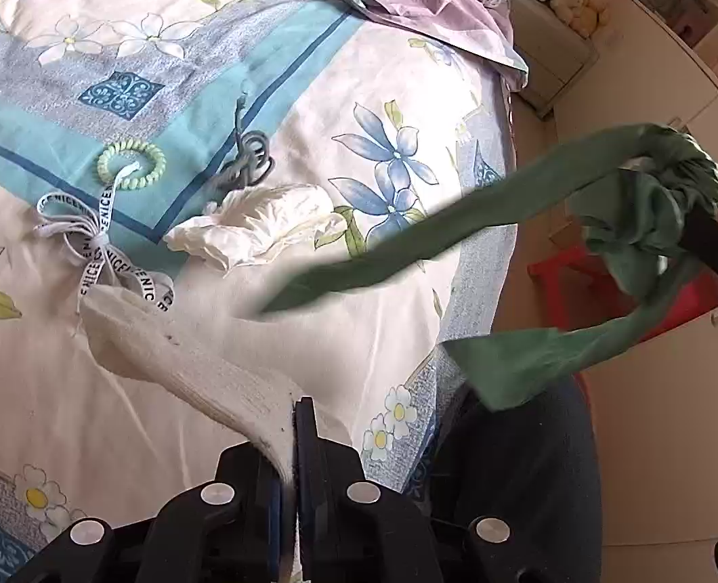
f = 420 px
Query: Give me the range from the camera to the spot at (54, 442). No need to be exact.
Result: Around 8 inches.
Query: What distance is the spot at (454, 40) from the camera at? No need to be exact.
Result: Its depth is about 27 inches.
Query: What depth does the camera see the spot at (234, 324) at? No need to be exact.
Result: About 11 inches from the camera.
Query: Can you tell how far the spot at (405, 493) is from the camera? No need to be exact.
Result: 15 inches, roughly.
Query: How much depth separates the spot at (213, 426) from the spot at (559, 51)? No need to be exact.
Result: by 45 inches
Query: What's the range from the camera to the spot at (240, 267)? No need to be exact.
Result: 12 inches or so.
